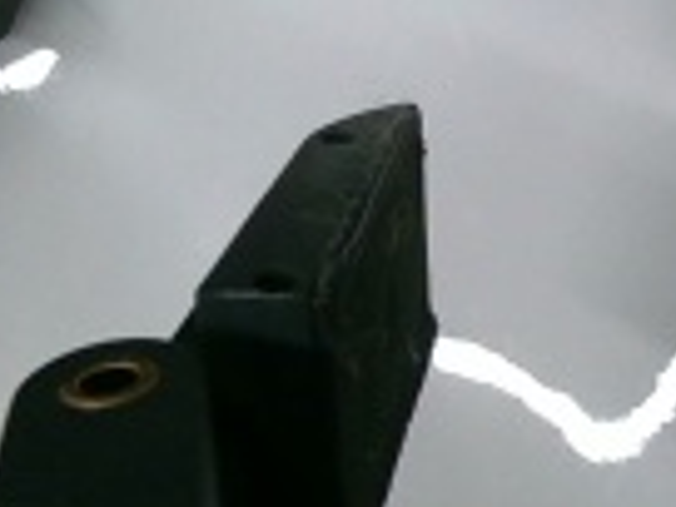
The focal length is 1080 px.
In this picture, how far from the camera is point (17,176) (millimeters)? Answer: 215 millimeters
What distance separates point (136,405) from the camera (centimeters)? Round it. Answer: 7 centimeters
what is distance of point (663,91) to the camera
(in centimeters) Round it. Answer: 15 centimeters
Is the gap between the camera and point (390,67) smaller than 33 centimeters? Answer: yep
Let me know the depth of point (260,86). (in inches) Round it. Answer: 8 inches
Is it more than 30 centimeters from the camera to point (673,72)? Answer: nope
